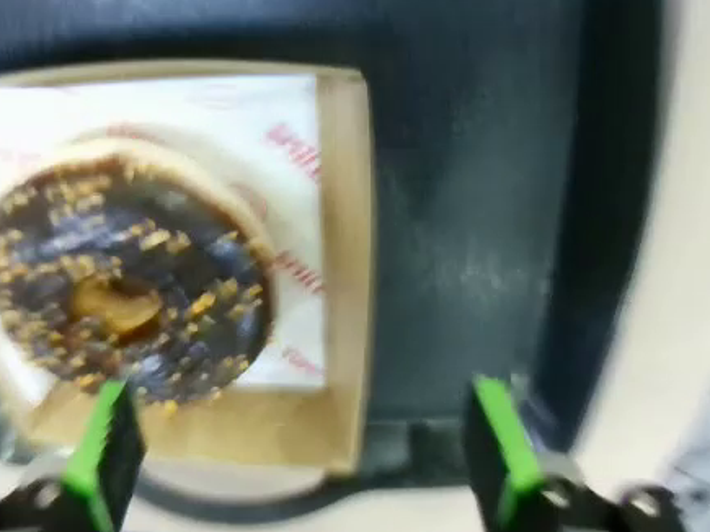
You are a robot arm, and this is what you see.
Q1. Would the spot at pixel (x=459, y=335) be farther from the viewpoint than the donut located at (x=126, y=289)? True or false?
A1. True

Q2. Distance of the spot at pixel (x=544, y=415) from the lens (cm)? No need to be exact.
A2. 23 cm

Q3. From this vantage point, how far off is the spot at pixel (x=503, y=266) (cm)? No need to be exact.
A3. 20 cm

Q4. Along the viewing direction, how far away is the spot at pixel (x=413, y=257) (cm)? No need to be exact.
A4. 20 cm

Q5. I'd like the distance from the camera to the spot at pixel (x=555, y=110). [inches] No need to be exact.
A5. 7 in

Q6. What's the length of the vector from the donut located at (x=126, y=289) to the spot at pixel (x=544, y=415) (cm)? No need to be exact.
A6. 17 cm

